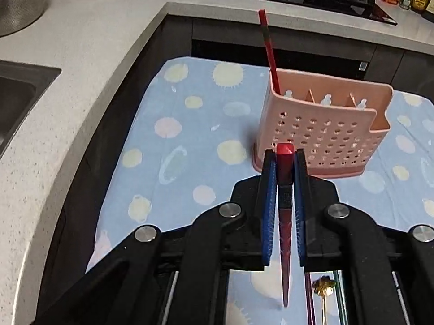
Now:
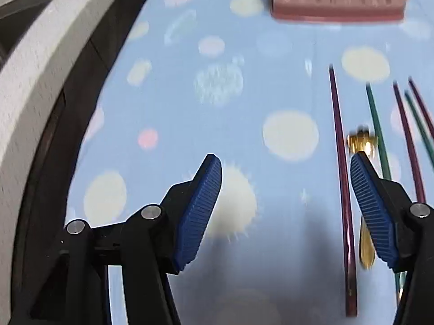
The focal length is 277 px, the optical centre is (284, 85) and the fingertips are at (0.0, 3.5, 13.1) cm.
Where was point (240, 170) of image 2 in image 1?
[235, 304]
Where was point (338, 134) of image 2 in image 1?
[307, 282]
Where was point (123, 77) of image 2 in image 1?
[123, 209]
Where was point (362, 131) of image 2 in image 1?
[325, 277]
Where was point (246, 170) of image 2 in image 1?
[239, 304]
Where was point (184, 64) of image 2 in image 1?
[179, 208]
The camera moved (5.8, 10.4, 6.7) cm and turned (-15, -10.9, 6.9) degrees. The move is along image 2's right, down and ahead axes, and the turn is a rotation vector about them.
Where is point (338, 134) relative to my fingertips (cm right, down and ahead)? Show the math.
Same point in image 1: (307, 282)
Lens distortion: too large to triangulate
Depth ≈ 24.1 cm
Right of the camera ≈ 4.9 cm
Down from the camera ≈ 4.4 cm
From the fingertips = (right, down, depth) − fingertips = (4.9, 4.4, 24.1) − (0.0, 3.5, 13.1) = (4.9, 0.9, 11.0) cm
Between the fingers? no
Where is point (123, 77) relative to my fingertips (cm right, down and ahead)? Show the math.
Same point in image 1: (123, 209)
Lens distortion: too large to triangulate
Depth ≈ 28.0 cm
Right of the camera ≈ -18.6 cm
Down from the camera ≈ -0.9 cm
From the fingertips = (right, down, depth) − fingertips = (-18.6, -0.9, 28.0) − (0.0, 3.5, 13.1) = (-18.6, -4.4, 14.9) cm
Between the fingers? no
